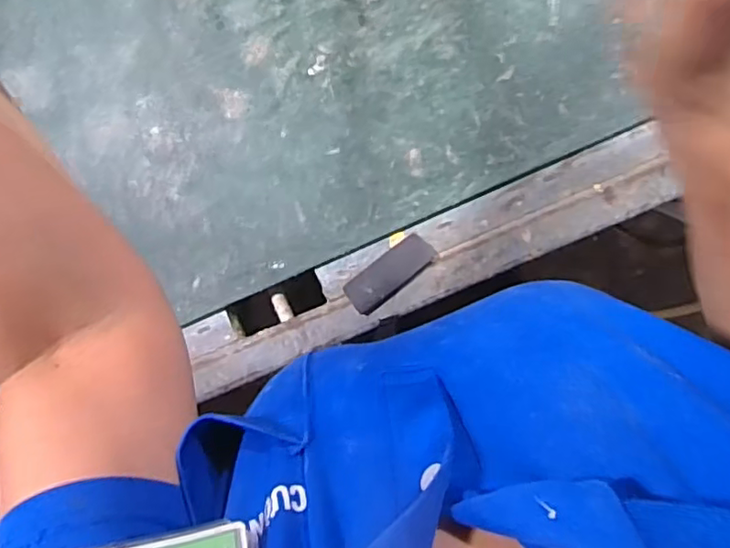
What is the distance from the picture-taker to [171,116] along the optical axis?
67.5cm

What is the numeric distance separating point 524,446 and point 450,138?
45.1 cm

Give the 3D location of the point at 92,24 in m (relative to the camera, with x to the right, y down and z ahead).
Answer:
(-0.296, -0.272, 0.676)

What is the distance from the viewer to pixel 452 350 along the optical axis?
289 millimetres

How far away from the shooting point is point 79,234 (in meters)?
0.27

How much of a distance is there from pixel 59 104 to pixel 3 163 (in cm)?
49.9

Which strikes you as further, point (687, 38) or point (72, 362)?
point (72, 362)

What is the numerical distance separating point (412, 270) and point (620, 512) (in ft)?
1.53

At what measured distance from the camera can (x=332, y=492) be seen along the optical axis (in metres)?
0.24

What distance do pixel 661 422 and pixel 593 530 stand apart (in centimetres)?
7.1

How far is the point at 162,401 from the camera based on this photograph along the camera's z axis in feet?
0.92

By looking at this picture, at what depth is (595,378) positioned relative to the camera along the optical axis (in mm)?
257

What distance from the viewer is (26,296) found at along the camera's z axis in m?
0.26

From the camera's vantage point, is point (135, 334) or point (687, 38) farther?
point (135, 334)

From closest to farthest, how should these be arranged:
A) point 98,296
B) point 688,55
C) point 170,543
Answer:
point 170,543 < point 688,55 < point 98,296

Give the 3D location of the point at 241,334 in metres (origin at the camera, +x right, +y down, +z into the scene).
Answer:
(-0.139, 0.069, 0.692)

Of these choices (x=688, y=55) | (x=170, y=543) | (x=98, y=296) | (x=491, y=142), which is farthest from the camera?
(x=491, y=142)

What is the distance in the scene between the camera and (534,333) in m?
0.28

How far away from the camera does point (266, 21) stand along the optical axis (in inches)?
25.86

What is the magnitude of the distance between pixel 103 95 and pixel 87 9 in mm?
94

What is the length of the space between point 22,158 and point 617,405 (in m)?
0.27

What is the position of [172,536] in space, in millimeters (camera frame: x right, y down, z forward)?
(-71, 98, 229)

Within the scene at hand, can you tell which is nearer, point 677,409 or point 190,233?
point 677,409
